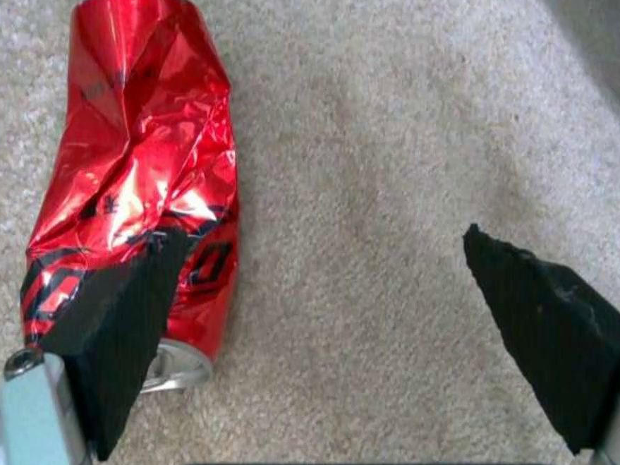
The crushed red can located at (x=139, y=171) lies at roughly 0.145 meters from the camera.
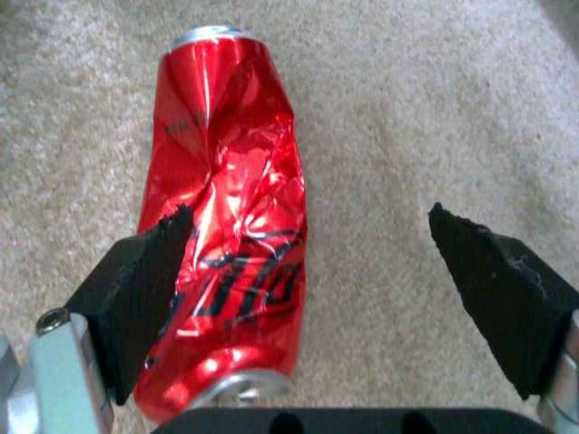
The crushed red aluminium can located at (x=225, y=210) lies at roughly 0.136 meters from the camera.
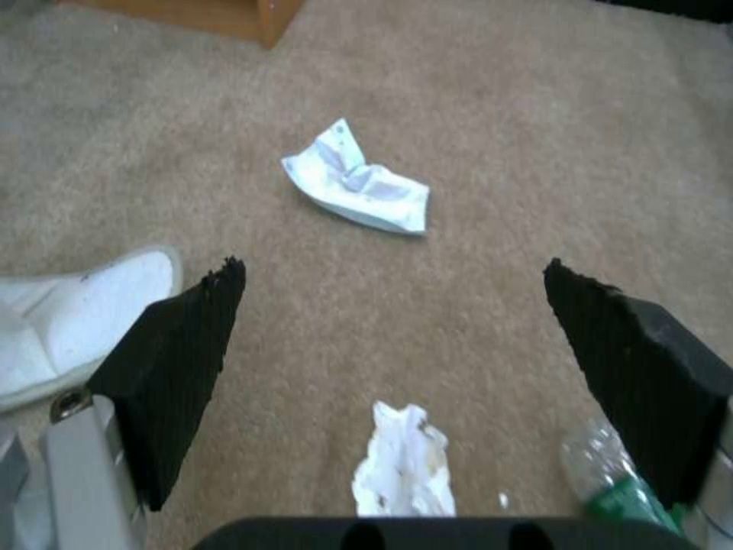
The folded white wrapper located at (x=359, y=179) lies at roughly 0.389 meters from the camera.
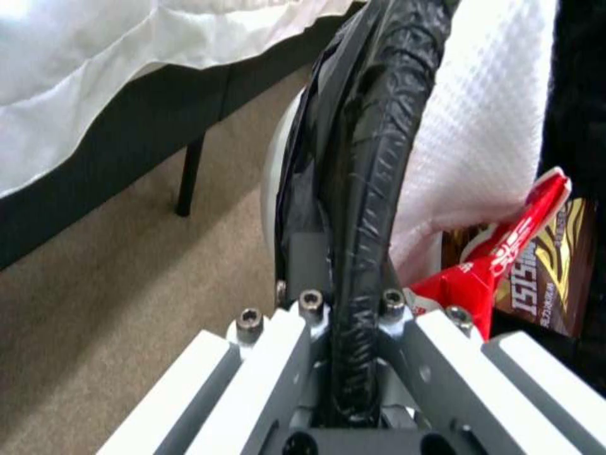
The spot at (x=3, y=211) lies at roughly 0.234 meters from the camera.
